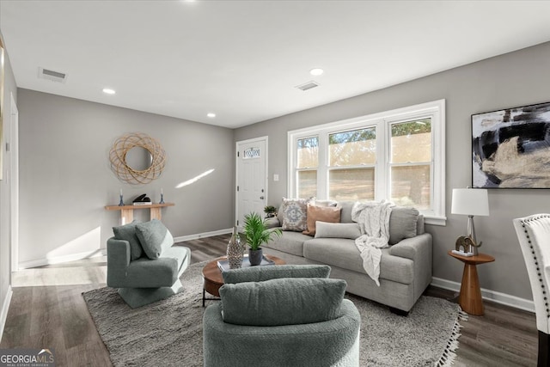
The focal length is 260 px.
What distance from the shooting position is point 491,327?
2240 millimetres

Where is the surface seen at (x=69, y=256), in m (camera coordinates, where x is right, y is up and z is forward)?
(-3.19, -1.13, 4.09)

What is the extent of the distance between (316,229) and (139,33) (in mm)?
2802

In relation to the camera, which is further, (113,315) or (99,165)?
(99,165)

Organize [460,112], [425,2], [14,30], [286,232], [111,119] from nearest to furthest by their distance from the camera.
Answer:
1. [425,2]
2. [14,30]
3. [460,112]
4. [286,232]
5. [111,119]

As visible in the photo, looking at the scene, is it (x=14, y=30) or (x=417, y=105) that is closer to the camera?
(x=14, y=30)

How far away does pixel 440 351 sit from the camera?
75.7 inches

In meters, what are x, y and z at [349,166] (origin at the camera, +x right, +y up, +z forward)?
(1.16, 0.27, 4.12)

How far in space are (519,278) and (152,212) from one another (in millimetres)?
5113

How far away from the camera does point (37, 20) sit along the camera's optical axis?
2.20 meters

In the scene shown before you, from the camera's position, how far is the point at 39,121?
12.6 ft

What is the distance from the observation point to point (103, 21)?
7.28 ft

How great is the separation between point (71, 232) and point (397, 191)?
4915 millimetres

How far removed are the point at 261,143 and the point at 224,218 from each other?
1960 mm

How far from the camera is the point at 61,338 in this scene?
2.07 metres

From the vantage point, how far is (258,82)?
348cm

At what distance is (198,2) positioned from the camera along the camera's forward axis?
1979 mm

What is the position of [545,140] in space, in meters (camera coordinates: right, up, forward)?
(2.51, 0.40, 2.45)

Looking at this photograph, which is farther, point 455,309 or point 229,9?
point 455,309

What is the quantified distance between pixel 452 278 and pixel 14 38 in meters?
5.12

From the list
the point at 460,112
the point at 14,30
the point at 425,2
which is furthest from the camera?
the point at 460,112

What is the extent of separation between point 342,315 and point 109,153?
4.68 metres

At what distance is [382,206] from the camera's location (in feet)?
10.5
